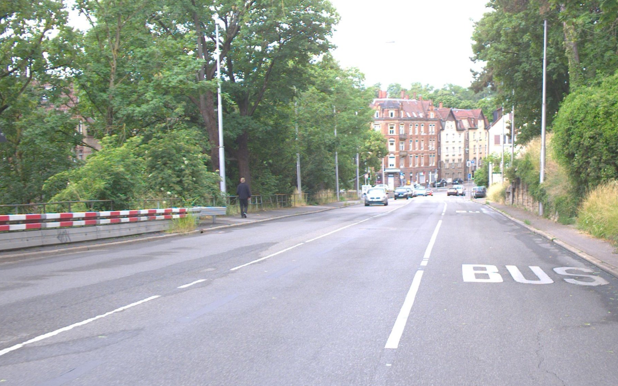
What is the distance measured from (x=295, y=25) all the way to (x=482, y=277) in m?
45.4

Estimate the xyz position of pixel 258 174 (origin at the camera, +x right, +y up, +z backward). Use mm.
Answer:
(-2859, 1017, -66113)

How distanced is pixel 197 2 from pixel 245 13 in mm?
10857

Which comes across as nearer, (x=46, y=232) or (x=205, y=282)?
(x=205, y=282)

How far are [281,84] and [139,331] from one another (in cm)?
5352

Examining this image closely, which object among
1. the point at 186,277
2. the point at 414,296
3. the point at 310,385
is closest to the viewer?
the point at 310,385

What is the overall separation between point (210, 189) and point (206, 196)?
0.77 metres

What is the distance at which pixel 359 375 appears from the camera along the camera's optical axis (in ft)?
30.6

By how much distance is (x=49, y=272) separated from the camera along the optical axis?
19.4m

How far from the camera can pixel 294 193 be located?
76.6m

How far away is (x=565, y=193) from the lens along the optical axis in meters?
46.7

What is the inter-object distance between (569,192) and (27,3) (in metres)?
25.5

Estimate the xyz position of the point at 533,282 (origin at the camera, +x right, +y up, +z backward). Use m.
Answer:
(3.53, -1.40, -18.48)

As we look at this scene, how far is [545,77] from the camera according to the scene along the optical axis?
7455 centimetres

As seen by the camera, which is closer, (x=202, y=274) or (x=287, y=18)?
(x=202, y=274)

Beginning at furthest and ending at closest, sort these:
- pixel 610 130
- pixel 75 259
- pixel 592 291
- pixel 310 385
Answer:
1. pixel 610 130
2. pixel 75 259
3. pixel 592 291
4. pixel 310 385

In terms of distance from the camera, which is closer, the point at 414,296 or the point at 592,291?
the point at 414,296

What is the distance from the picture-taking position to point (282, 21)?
60.3 m

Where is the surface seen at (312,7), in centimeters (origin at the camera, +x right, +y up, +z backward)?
(19, 985, -6254)

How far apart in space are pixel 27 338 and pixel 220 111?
158 ft

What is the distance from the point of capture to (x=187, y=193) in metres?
47.4

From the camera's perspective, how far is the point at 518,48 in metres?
70.9

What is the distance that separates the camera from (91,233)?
93.4ft
